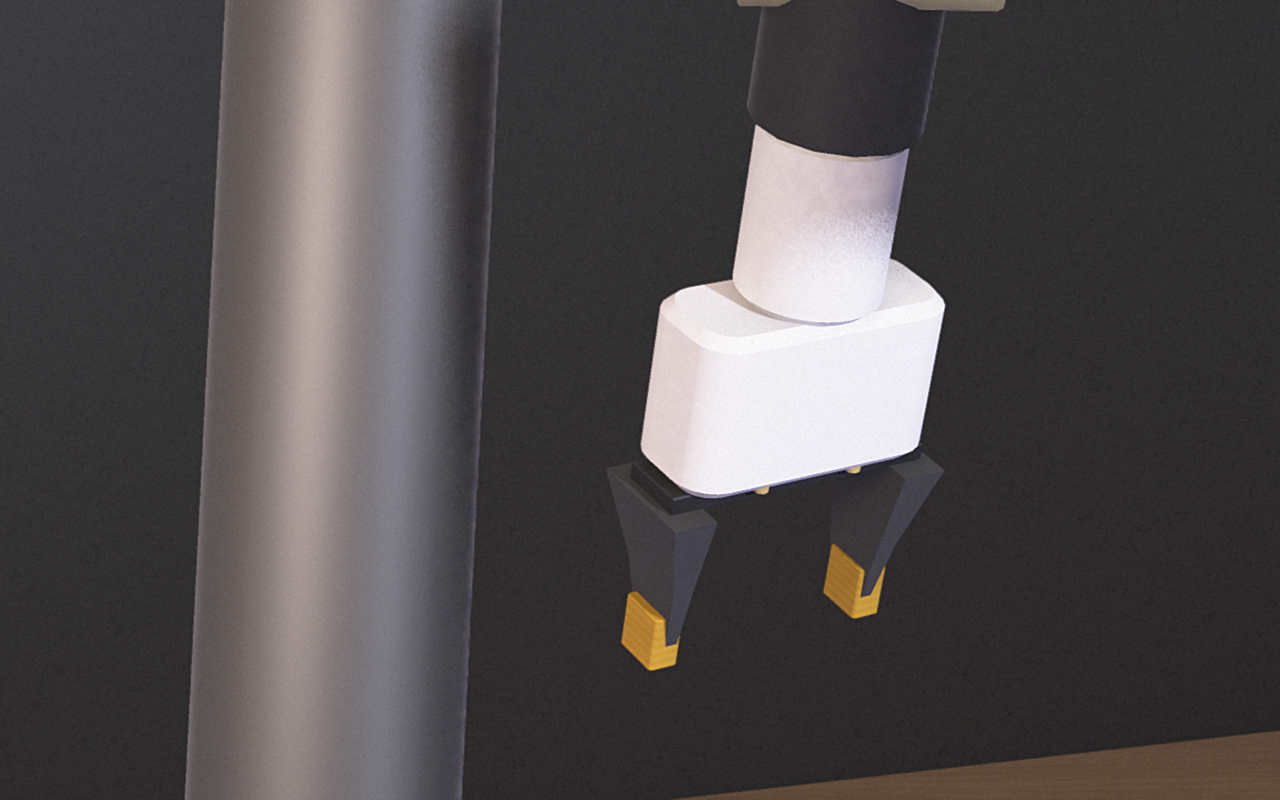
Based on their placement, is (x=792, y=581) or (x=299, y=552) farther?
(x=792, y=581)

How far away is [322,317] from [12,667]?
3.605 metres

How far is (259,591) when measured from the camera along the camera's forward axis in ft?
1.854

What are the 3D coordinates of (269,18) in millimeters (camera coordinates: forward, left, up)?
(567, 67, 69)

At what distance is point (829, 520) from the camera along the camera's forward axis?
4479 millimetres

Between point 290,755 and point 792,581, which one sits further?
point 792,581

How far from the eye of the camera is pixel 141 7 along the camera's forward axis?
13.084 feet

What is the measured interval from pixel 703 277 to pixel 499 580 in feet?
1.649

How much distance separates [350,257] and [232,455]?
0.140 feet

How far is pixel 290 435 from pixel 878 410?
0.403m

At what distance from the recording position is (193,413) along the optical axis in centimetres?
410.3

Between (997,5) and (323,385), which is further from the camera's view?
(997,5)

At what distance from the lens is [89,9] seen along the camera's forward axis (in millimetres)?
3964

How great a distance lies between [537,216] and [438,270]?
367.5 centimetres

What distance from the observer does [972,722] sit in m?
4.624

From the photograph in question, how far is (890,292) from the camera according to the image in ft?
3.083

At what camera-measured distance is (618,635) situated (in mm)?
4385

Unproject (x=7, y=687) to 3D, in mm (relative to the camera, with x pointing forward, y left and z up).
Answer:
(4071, 818, -372)

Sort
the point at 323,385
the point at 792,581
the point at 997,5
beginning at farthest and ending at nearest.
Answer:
the point at 792,581
the point at 997,5
the point at 323,385

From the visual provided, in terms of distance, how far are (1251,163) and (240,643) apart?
4208 mm

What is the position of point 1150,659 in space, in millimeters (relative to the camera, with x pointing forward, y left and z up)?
(4721, -766, -389)

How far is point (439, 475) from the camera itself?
0.572m

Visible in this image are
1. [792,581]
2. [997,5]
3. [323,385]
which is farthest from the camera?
[792,581]
